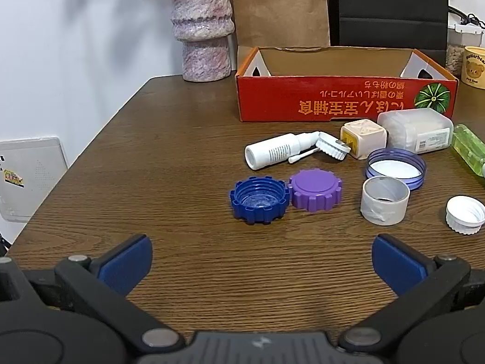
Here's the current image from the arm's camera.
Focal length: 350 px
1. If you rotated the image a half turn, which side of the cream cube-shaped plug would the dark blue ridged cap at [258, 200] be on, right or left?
right
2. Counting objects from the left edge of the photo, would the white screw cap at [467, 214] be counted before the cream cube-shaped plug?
no
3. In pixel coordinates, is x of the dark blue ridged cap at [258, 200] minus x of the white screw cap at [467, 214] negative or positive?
negative
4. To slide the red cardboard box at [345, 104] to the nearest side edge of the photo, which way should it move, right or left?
right
